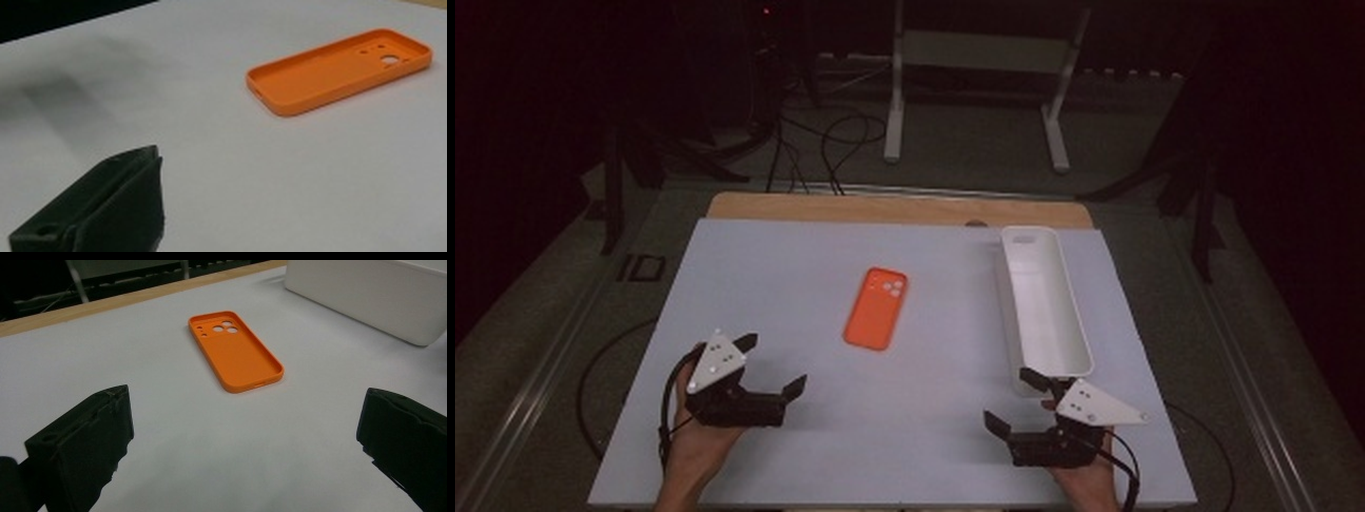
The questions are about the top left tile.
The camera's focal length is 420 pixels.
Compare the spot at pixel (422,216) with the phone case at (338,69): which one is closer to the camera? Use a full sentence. In this photo, of the spot at pixel (422,216) and the phone case at (338,69), the one closer to the camera is the spot at pixel (422,216).
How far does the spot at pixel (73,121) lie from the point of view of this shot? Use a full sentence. The distance from the camera to the spot at pixel (73,121) is 0.358 m.
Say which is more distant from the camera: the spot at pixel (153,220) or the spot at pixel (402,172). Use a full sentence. Between the spot at pixel (153,220) and the spot at pixel (402,172), the one lying at greater depth is the spot at pixel (402,172).
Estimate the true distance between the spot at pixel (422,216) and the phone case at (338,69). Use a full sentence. The spot at pixel (422,216) and the phone case at (338,69) are 0.182 m apart.
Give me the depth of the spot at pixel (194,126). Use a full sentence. The estimated depth of the spot at pixel (194,126) from the camera is 0.320 m.
